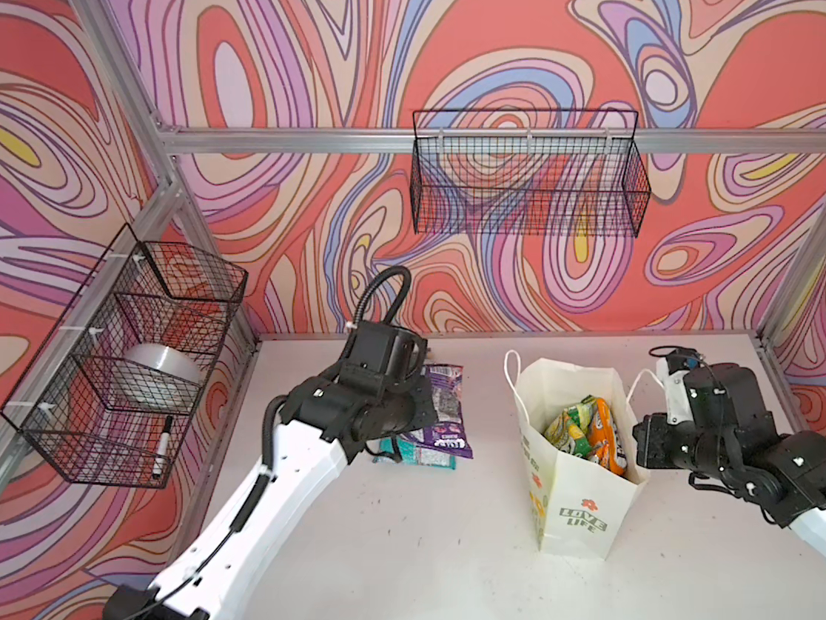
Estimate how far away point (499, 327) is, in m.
1.27
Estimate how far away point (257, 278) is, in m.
1.15
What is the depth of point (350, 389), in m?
0.53
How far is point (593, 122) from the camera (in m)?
0.93
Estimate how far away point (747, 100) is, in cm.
91.1
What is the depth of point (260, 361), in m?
1.19
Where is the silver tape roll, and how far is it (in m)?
(166, 364), 0.749 m
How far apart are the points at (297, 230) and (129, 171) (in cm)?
28.5
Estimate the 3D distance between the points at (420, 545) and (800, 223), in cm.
95.5
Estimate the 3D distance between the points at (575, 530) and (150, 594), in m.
0.59
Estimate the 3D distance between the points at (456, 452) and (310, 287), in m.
0.61
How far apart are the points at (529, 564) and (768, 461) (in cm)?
49.9
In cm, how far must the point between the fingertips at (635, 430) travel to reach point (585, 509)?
14.2
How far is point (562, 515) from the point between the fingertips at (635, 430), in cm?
17.8
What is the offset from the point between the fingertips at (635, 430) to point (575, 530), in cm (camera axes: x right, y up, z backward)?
-7.0, -16.0, -8.4
